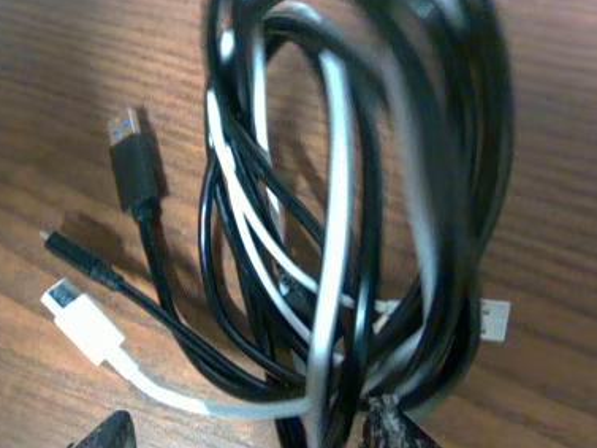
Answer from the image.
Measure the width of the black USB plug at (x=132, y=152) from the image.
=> The black USB plug at (x=132, y=152): about 15mm.
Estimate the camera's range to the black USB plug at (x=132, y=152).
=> Around 190mm.
